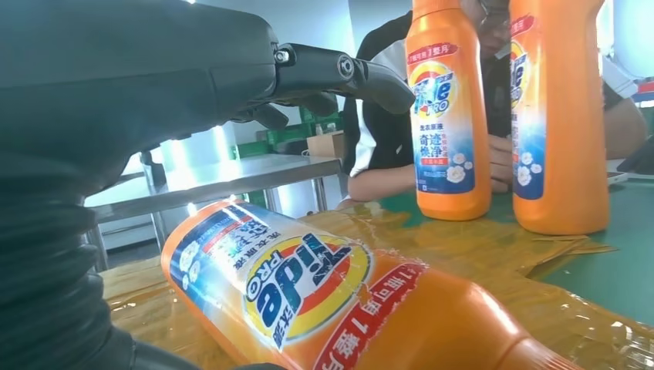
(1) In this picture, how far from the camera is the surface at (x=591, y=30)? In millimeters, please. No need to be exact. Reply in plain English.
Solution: 272 millimetres from the camera.
